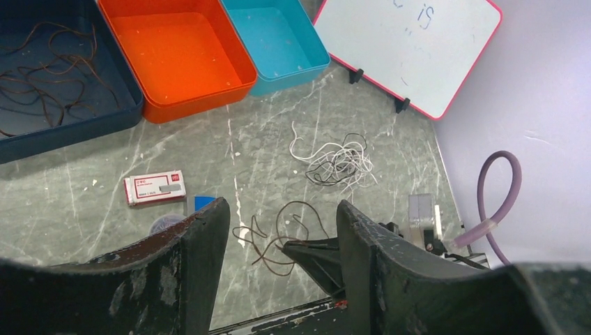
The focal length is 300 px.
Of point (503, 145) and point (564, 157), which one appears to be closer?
point (564, 157)

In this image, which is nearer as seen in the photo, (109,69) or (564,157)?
(109,69)

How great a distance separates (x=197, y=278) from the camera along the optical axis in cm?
10.1

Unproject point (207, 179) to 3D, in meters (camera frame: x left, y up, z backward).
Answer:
(0.135, -0.016, -0.463)

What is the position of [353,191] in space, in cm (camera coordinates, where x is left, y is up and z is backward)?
(-12.0, -4.5, -61.3)

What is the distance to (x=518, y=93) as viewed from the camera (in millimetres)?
716

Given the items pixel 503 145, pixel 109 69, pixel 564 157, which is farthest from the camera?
pixel 503 145

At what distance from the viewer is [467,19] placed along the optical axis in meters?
0.713

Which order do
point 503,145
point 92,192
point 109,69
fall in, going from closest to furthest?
point 92,192 → point 109,69 → point 503,145

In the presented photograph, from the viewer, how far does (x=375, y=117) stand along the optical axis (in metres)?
0.723

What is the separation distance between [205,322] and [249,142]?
42.7 cm

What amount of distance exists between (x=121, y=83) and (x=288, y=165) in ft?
0.960

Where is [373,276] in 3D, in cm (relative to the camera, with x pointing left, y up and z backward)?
(-2.2, -2.9, -8.2)

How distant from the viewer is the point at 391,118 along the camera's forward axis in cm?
75.4

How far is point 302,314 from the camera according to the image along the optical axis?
477 millimetres

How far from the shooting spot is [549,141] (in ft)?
2.183

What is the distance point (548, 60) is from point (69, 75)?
3.023 ft

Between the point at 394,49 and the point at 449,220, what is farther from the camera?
the point at 449,220

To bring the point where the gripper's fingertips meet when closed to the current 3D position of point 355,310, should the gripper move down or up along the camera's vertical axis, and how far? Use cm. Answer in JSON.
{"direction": "down", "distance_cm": 3.2}

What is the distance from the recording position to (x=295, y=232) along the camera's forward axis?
1.690ft

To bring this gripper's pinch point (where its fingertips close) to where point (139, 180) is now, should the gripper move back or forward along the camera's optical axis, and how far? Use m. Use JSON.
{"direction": "forward", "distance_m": 0.249}

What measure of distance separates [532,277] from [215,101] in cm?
48.6

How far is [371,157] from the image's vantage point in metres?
0.673

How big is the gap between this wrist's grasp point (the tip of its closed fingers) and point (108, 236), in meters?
0.327

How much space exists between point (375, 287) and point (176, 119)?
451 millimetres

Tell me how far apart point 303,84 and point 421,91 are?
1.063 ft

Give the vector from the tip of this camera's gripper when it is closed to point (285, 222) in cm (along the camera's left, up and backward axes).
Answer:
(1.0, -7.2, -36.2)
